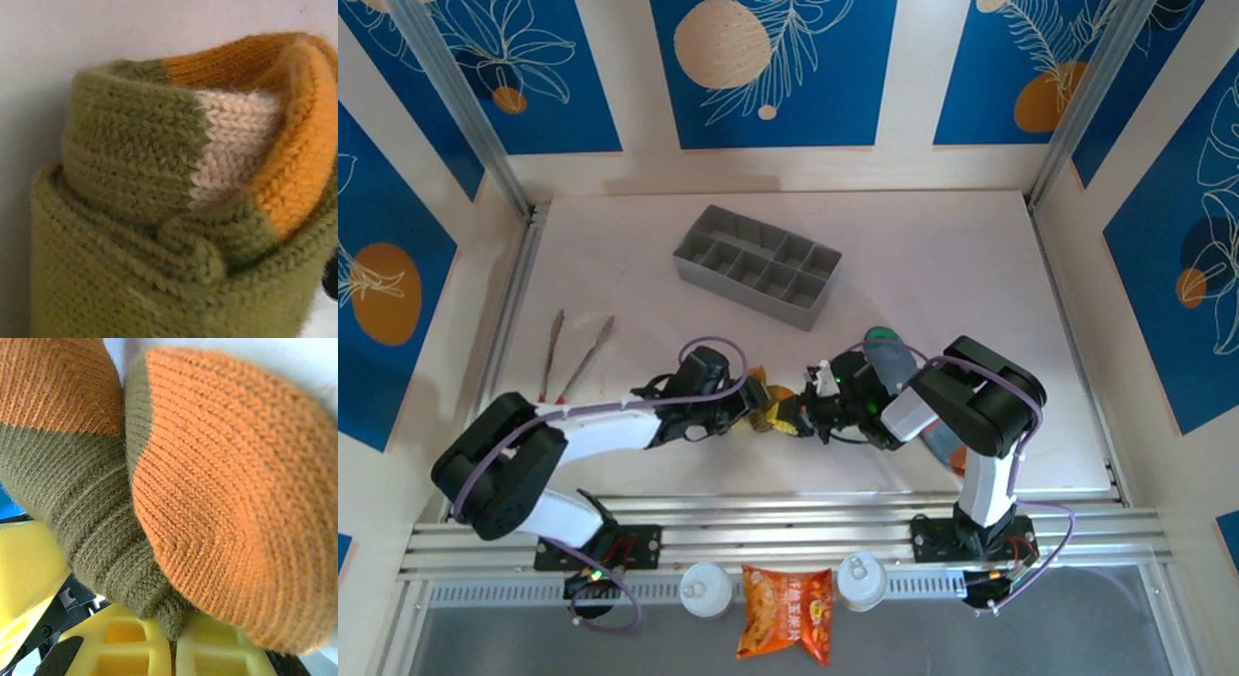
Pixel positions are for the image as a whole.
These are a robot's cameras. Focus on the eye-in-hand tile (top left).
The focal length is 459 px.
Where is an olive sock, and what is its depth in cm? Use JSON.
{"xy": [163, 308], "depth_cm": 6.2}
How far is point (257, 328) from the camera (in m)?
0.065
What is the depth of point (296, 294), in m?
0.066
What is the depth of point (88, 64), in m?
0.095
